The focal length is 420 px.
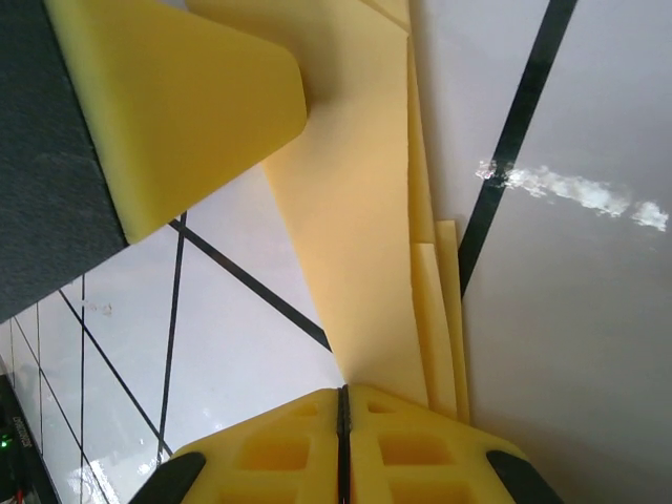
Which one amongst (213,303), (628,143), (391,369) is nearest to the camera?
(628,143)

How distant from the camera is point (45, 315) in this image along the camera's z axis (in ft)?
0.99

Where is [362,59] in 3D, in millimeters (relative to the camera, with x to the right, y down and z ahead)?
(5, -38, 80)

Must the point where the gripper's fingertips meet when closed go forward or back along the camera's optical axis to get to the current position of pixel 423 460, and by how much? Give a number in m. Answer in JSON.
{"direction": "back", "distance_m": 0.023}

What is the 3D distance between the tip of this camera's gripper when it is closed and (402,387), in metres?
0.02

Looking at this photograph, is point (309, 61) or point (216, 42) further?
point (309, 61)

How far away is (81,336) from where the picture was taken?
0.25 m

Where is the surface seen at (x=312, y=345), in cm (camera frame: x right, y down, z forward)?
(-0.6, 2.3, 10.8)

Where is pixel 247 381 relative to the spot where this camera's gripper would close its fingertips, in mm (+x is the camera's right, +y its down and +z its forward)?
(-30, 5, 38)

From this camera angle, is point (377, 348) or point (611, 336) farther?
point (377, 348)

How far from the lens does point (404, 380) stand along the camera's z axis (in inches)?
3.27

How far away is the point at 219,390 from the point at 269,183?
3.08 inches

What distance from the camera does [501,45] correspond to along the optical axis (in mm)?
67

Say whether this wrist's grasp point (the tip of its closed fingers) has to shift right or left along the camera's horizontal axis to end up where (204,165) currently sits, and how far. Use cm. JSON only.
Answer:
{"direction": "left", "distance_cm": 2.2}

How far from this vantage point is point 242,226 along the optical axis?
0.12 meters

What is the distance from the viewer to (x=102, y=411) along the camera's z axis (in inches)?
9.33

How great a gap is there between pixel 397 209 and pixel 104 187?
0.05 m

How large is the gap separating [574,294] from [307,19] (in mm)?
74

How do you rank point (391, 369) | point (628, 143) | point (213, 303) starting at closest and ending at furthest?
point (628, 143) → point (391, 369) → point (213, 303)

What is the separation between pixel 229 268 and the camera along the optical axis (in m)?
0.13

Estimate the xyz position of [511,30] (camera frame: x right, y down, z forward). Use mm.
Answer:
(28, -36, 66)

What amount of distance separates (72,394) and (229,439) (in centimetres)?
26.9

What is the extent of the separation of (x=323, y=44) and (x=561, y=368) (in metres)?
0.07

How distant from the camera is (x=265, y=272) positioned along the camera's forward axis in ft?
0.39

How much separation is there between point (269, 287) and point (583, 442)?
80mm

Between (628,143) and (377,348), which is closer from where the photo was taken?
(628,143)

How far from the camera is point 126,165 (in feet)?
0.18
